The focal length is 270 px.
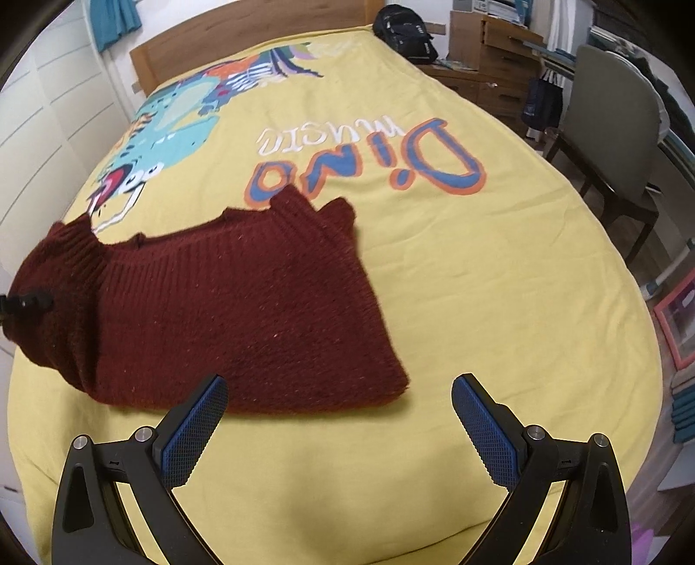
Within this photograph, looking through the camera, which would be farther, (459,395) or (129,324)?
(129,324)

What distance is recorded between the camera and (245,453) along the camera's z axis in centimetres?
19.5

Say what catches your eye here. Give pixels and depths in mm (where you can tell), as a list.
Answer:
- bedspread [478, 283]: 250 mm
- grey chair [616, 130]
- black backpack [408, 34]
- sweater [243, 313]: 244 mm
- wooden headboard [260, 39]

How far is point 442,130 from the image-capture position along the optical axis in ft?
1.36

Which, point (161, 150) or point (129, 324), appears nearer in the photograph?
point (129, 324)

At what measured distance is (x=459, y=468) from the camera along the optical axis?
172 mm

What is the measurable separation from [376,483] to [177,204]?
1.551ft

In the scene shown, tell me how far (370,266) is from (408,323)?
2.82 inches

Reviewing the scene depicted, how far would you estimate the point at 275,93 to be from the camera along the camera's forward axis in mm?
623

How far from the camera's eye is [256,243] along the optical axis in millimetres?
278

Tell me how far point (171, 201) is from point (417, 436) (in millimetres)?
496

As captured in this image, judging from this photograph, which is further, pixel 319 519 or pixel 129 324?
pixel 129 324

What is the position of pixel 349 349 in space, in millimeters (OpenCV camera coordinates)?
(6, 41, 212)

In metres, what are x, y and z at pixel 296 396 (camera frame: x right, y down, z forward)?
(-0.037, 0.080, 0.207)

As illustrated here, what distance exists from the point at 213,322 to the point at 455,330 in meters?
0.23

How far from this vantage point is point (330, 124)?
0.45 m

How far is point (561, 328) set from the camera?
8.45 inches

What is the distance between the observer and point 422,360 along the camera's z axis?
0.22 metres
